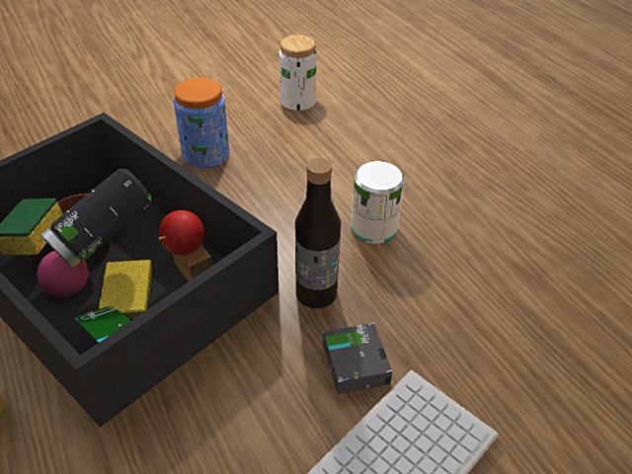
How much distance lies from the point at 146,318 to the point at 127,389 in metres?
0.102

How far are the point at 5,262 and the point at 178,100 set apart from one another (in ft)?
1.193

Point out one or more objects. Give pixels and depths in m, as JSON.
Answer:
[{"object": "jar", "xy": [297, 72], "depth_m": 1.220}, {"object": "box", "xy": [356, 358], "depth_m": 0.833}]

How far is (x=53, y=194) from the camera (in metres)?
1.050

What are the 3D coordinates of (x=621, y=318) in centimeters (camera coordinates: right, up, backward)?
(42.9, -11.4, -92.3)

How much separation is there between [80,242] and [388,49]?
88.1 cm

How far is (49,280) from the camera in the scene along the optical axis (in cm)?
88.9

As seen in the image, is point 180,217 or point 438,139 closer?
point 180,217

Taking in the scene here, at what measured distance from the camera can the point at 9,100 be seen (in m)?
1.299

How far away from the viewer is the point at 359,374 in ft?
2.677

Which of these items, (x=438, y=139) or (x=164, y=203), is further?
(x=438, y=139)

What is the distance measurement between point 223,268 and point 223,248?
6.22 inches

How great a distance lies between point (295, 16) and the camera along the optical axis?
1577 mm

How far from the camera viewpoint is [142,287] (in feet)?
3.003

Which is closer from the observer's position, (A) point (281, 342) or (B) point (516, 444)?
(B) point (516, 444)

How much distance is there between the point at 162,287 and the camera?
94.8cm

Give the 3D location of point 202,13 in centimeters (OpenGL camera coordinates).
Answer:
(-27.2, 53.8, -158.2)

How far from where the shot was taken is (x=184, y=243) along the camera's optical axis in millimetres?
892
